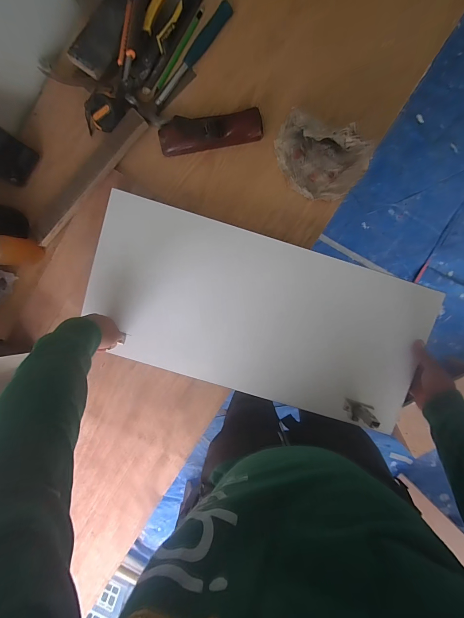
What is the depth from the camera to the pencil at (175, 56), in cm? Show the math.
Edge pixels: (203, 7), (154, 96)
Real size parallel to the image plane ≈ 19.0 cm
Size in pixels = sqrt((203 - 154)^2 + (96 - 7)^2) = 102 px
Focal length ≈ 290 px
Distance from the camera = focal length * real size / size in pixels = 290 * 19.0 / 102 = 54.0 cm
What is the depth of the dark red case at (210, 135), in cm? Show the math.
Edge pixels: (158, 138), (263, 122)
Real size parallel to the image plane ≈ 20.0 cm
Size in pixels = sqrt((263 - 158)^2 + (138 - 122)^2) = 106 px
Distance from the camera = focal length * real size / size in pixels = 290 * 20.0 / 106 = 54.7 cm
